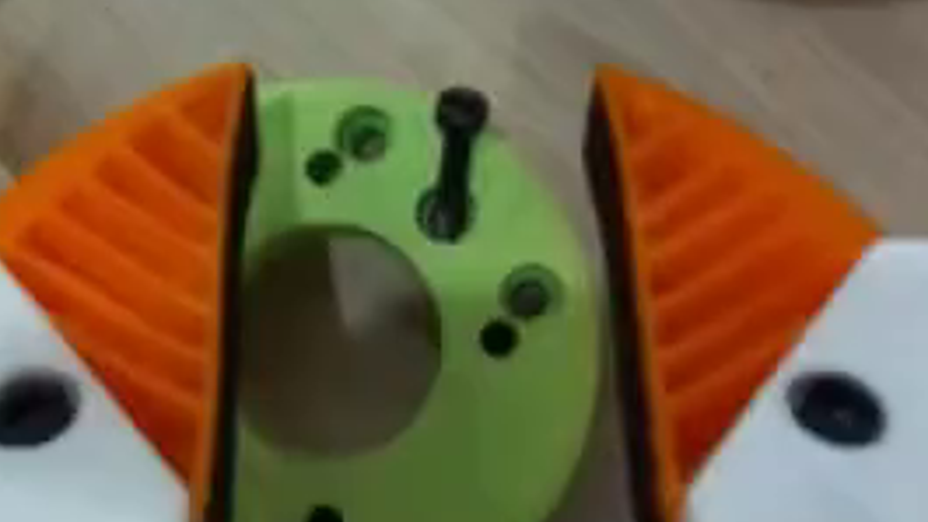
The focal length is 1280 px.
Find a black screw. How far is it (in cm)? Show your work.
Location: (460, 117)
Endpoints: (443, 240), (465, 87)
Span in the image = sqrt((465 - 443)^2 + (240 - 87)^2) = 155 px
Physical span: about 2.6 cm
Depth = focal length * physical span / span in the image = 1280 * 2.6 / 155 = 21.5 cm
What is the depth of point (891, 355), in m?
0.146
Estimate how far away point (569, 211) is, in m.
0.229
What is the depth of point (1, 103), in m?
0.238
